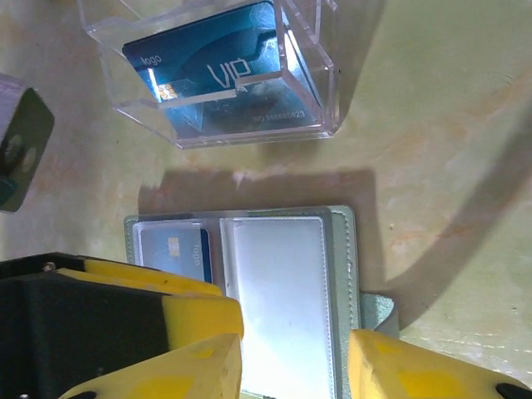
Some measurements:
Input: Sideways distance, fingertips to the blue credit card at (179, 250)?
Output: Left: 0.064 m.
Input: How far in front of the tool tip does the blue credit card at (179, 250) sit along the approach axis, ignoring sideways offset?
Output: 0.113 m.
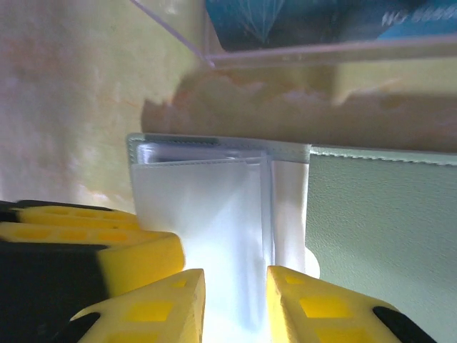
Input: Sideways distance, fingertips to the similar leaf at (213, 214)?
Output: Left: 0.009 m.
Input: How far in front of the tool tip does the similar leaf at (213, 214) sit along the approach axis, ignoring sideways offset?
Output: 0.033 m.
